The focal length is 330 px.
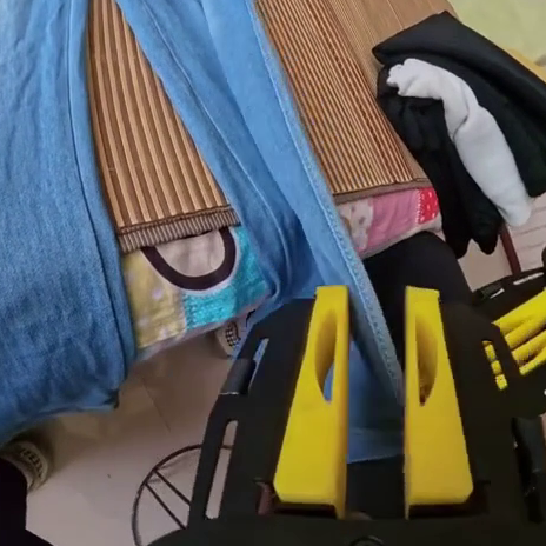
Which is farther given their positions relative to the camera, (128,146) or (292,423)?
(128,146)

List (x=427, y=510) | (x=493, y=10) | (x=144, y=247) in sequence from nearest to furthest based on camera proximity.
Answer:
(x=427, y=510)
(x=144, y=247)
(x=493, y=10)

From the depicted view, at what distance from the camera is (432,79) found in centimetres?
35.2

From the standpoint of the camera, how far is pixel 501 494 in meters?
0.046

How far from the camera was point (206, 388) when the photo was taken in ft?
2.612

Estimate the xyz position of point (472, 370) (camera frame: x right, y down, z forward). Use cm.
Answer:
(5.2, 2.6, 7.5)

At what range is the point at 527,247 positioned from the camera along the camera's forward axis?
5.995ft

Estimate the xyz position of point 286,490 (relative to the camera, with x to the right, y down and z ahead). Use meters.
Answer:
(0.000, 0.044, 0.061)

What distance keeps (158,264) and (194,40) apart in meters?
0.180

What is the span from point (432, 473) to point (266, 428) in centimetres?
3.9

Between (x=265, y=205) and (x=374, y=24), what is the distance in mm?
492

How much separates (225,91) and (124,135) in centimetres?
8.6

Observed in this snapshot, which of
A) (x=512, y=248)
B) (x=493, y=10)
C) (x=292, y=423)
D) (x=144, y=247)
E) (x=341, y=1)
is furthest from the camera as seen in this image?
(x=512, y=248)

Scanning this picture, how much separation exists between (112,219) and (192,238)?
0.053 meters

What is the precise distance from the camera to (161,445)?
0.713m

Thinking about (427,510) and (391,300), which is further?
(391,300)

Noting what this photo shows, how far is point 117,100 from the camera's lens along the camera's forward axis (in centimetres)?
20.3

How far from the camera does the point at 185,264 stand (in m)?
0.214

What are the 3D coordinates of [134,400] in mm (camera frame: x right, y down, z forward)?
(-328, 273, 718)

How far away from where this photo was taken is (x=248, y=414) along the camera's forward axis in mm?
80

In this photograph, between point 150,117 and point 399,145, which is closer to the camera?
point 150,117

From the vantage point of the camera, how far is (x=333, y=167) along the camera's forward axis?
31.5 cm

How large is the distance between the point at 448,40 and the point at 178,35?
36.7 cm
